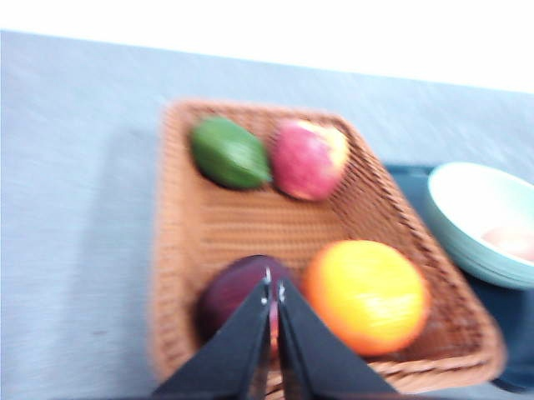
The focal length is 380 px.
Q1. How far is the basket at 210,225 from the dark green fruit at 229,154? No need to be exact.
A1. 65 mm.

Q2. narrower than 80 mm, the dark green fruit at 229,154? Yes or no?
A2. Yes.

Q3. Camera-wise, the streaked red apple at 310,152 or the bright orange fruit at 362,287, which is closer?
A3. The bright orange fruit.

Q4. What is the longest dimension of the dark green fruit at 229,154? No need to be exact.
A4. 86 mm.

